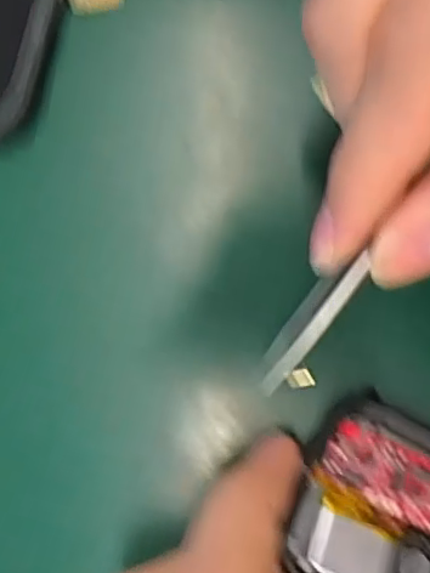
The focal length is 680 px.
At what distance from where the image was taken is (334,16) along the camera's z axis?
0.410 feet

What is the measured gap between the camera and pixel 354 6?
0.122 m

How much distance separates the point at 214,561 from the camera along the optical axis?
0.125 meters

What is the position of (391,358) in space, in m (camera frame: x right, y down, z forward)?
(0.047, 0.019, 0.179)

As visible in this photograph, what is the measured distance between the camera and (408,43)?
4.54 inches

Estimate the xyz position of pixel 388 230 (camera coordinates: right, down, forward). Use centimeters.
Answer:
(3.5, -1.1, 13.4)

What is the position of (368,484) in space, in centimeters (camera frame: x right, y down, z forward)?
(3.6, 4.5, 16.0)

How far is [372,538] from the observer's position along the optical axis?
0.517 feet

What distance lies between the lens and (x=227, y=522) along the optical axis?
0.134 metres

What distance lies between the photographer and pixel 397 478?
0.162 metres

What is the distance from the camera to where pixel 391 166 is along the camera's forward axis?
127mm

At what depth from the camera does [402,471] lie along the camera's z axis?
6.40 inches
